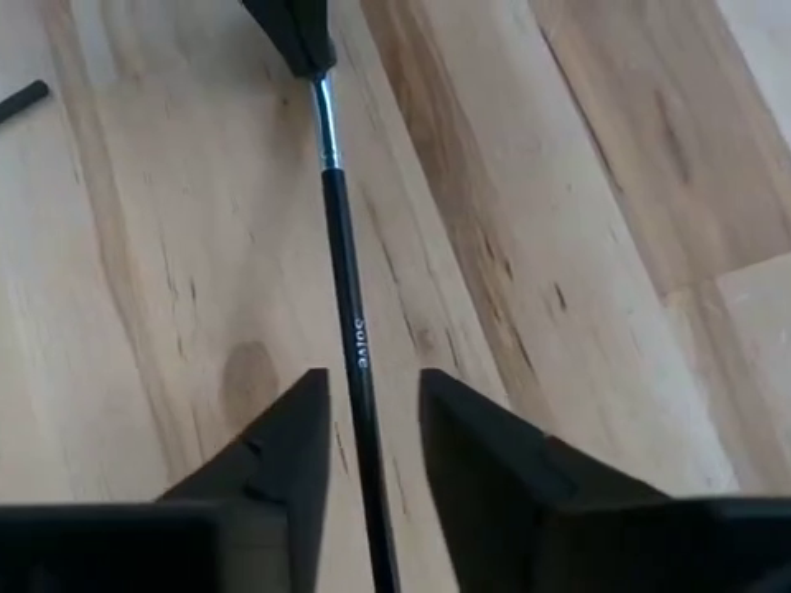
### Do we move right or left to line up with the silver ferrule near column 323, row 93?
left

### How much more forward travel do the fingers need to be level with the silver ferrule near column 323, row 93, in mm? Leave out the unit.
68

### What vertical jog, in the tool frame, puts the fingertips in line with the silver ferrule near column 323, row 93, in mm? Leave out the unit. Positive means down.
-57

